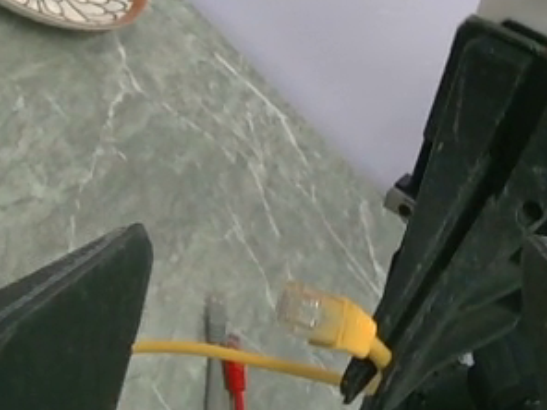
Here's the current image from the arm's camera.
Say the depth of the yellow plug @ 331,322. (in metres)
About 0.180 metres
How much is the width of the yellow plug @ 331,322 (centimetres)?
About 1.3 centimetres
